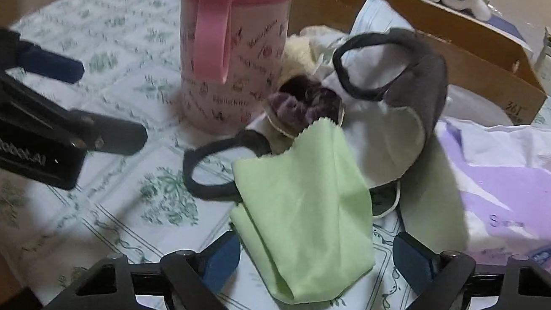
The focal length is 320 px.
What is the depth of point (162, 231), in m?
0.171
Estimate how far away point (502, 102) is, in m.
0.319
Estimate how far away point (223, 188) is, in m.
0.194
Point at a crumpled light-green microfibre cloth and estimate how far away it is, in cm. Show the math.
Pixel: (306, 208)
Edge pixels: (246, 249), (368, 188)
Span in the image = √((368 - 246)² + (249 - 188)²) = 136 px
True span ≈ 7.8 cm
Depth = focal length × true span / span in the image = 320 × 7.8 / 136 = 18.4 cm
